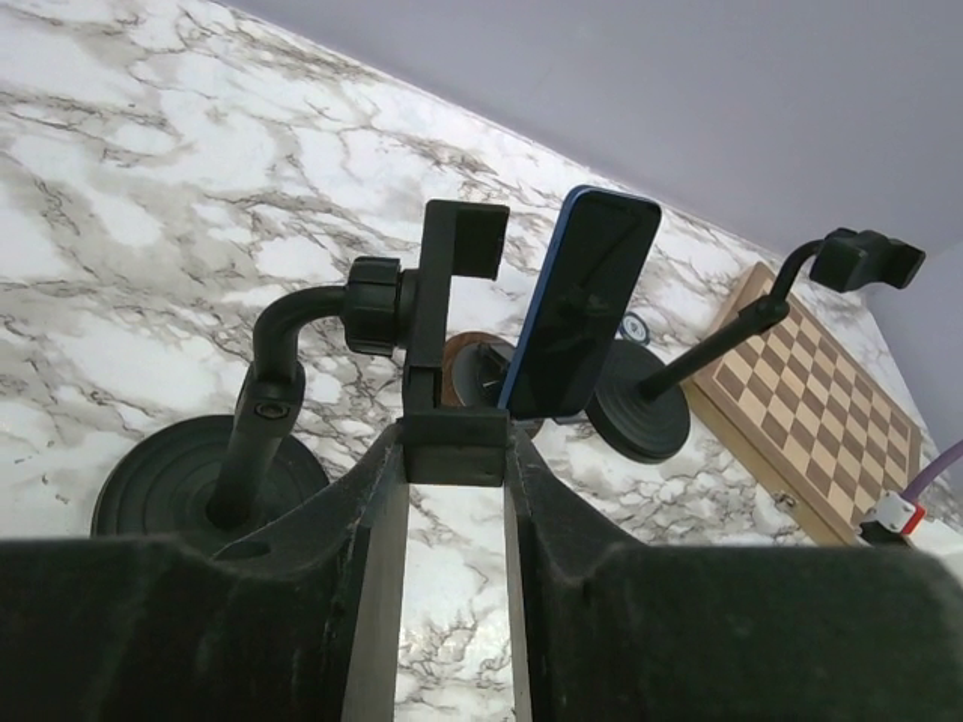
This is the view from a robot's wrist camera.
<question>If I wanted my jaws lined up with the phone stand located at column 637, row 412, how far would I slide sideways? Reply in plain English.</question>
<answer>Looks like 0.129 metres to the right.</answer>
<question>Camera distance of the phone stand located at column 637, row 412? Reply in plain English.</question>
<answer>Looks like 0.477 metres.</answer>
